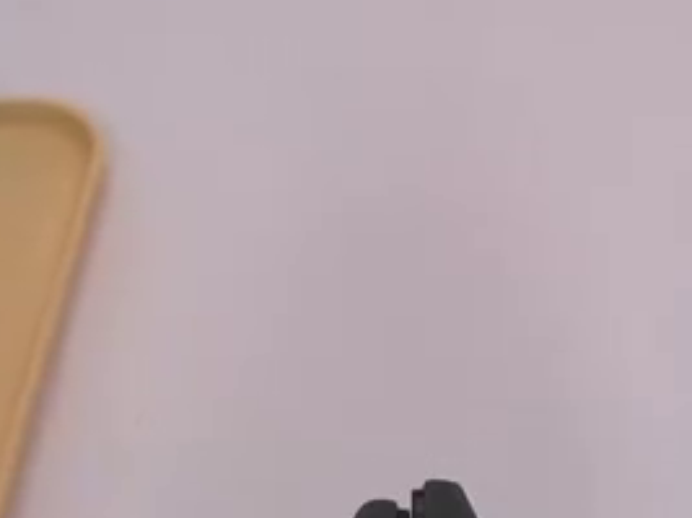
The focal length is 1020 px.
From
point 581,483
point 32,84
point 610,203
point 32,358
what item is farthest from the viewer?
point 32,84

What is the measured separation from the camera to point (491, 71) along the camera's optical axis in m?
0.40

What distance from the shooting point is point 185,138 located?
38.0 cm

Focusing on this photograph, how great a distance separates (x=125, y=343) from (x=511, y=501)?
125 mm

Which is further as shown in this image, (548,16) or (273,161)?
(548,16)

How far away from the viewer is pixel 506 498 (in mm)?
272

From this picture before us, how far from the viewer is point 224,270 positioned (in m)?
0.33

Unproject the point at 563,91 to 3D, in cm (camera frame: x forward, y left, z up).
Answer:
(39.3, -8.6, 6.6)

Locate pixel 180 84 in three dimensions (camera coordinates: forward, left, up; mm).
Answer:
(404, 66, 70)

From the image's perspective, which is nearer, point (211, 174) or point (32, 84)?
point (211, 174)

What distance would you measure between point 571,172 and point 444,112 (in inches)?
2.24

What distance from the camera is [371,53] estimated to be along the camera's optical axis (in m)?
0.42

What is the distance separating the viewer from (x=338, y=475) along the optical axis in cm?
27.9

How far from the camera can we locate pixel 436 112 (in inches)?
15.24

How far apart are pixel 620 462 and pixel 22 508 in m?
0.16

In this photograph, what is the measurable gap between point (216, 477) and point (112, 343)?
0.195 feet

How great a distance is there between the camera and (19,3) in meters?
0.45

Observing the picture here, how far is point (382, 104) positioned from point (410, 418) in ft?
0.48

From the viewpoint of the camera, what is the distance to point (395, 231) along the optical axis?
343 mm

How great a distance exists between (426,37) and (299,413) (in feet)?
0.64

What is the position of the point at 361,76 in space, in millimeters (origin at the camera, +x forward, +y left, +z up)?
(404, -7, 74)

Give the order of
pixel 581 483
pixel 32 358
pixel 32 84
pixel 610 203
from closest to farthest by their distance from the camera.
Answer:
pixel 581 483
pixel 32 358
pixel 610 203
pixel 32 84

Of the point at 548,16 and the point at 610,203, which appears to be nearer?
the point at 610,203
